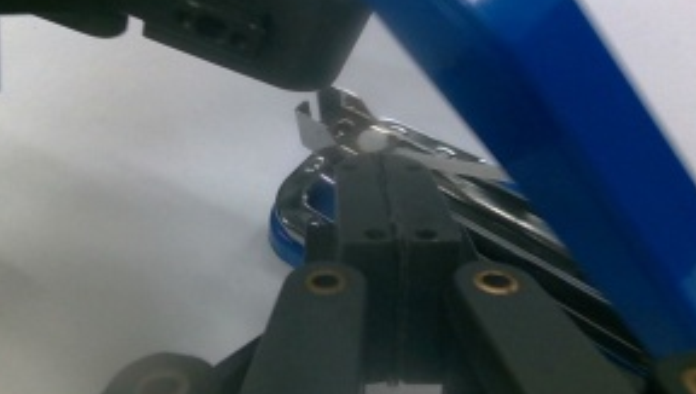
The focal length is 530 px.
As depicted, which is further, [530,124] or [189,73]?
[189,73]

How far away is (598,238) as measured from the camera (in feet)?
0.31

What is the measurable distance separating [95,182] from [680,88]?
0.22m

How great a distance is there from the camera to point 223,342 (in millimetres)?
148

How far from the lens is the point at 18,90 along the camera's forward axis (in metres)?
0.24

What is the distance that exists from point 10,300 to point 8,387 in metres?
0.03

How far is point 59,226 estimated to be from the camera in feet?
0.60

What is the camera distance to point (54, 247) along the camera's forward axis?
0.585 ft

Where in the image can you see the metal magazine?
(424, 158)

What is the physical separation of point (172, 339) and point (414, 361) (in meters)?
0.10

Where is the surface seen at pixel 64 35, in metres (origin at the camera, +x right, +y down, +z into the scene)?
(-0.153, -0.087, 0.271)

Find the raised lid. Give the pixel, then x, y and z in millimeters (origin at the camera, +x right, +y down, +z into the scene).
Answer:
(544, 117), at (31, -13, 84)

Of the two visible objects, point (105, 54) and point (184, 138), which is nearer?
point (184, 138)

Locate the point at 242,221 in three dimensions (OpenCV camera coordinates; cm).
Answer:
(-3.5, 0.8, 17.4)

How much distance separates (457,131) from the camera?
188 mm

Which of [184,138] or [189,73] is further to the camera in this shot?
[189,73]

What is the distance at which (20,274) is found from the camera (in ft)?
0.57

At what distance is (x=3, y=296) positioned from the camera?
16.8 cm
